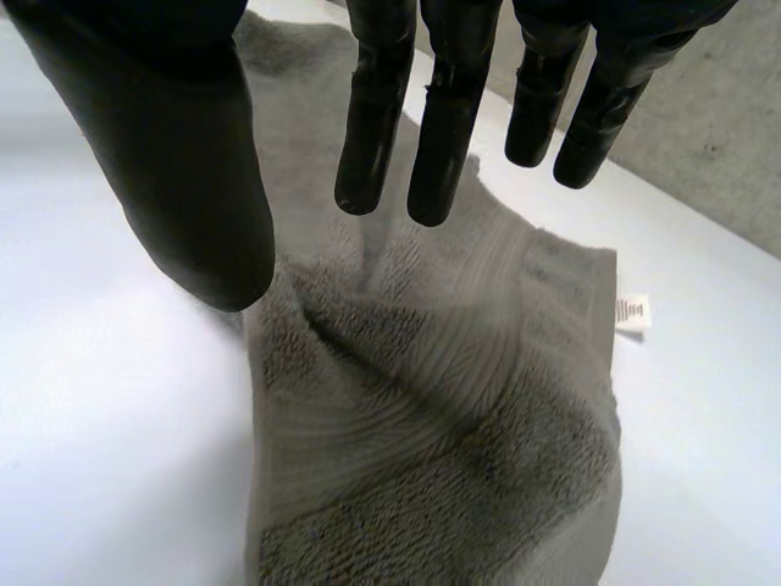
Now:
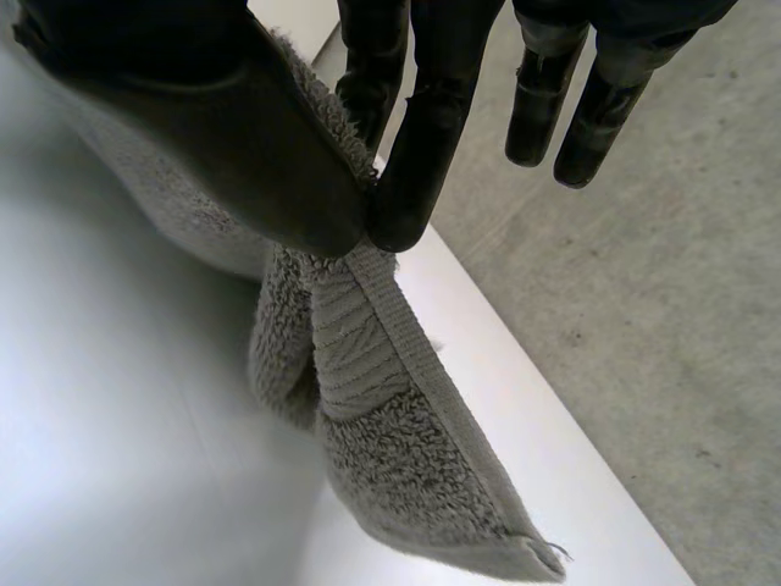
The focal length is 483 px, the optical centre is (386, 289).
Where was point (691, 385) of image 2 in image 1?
out of view
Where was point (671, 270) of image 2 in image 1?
out of view
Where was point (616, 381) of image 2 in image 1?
[773, 177]
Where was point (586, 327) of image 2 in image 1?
[720, 136]
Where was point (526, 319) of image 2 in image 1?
[648, 155]
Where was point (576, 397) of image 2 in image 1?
[730, 211]
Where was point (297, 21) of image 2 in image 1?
out of view
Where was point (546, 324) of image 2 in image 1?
[671, 151]
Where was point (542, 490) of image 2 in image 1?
[741, 298]
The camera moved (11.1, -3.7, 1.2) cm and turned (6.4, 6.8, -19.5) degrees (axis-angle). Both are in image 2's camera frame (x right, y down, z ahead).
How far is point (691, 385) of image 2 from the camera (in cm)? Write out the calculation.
In image 1: out of view, so can't triangulate
Depth by eye ≈ 59.3 cm
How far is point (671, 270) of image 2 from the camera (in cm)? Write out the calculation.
In image 1: out of view, so can't triangulate
Depth by eye ≈ 61.1 cm
